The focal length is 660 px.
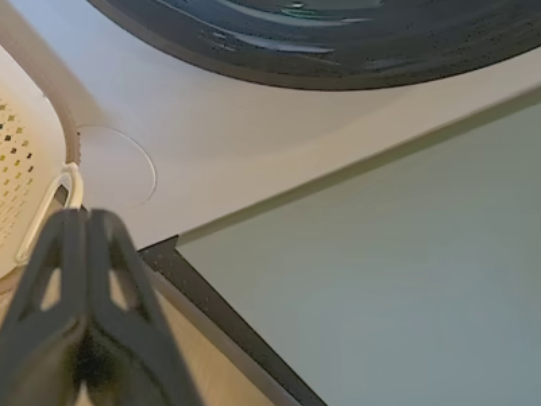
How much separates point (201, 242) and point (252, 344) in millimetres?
184

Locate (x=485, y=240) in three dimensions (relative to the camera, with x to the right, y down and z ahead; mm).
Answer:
(183, 31, 670)

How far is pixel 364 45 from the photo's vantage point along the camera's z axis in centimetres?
49.5

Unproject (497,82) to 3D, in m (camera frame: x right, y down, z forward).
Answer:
(0.165, -0.092, 0.556)

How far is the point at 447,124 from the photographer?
58.9 cm

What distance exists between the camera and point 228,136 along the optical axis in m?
0.62

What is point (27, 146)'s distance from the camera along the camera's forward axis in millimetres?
562

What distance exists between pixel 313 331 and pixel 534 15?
440 mm

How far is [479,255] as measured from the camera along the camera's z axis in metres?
0.68

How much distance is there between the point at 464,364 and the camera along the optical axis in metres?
0.80

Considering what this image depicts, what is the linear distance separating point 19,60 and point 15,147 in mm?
81

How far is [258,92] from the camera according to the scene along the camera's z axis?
0.58 metres

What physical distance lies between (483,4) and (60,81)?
1.160 ft

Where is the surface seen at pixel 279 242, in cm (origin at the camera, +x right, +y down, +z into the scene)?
(0.7, 3.9, 70.9)

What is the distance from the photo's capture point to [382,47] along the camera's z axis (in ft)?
1.62

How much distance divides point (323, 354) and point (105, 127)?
14.70 inches

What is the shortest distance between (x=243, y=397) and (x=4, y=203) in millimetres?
473

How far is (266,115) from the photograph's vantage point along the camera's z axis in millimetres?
602
